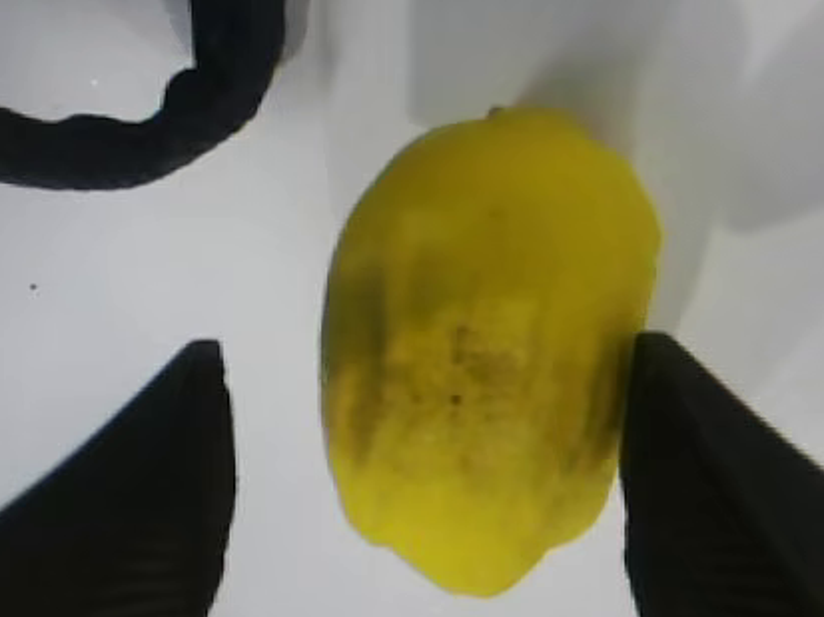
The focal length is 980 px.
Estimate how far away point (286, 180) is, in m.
0.170
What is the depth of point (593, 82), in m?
0.145
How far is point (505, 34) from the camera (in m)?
0.147
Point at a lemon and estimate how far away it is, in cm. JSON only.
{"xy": [493, 270], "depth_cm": 11.7}
